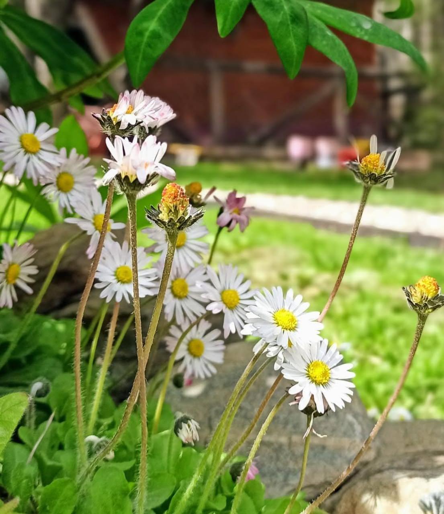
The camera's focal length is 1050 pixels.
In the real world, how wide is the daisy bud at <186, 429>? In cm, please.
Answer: 0.9 centimetres
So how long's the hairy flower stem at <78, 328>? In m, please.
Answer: 0.093 metres
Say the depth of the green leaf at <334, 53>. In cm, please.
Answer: 36.4 centimetres
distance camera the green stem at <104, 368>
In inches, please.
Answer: 15.0 inches
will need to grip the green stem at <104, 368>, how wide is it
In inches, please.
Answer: 0.1 inches
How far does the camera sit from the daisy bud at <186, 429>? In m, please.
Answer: 0.365 metres
